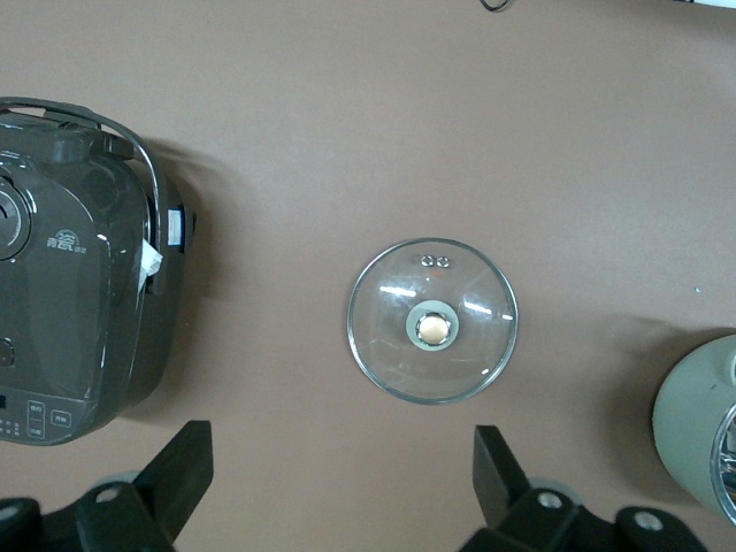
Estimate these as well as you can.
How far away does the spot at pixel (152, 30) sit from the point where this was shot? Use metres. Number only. 0.626
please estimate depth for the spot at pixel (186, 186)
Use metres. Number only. 0.643
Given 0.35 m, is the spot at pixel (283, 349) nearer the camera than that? no
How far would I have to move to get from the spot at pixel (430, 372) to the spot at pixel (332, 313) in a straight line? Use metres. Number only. 0.165
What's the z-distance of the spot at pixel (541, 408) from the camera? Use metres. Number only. 0.643
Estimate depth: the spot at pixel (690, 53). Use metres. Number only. 0.588
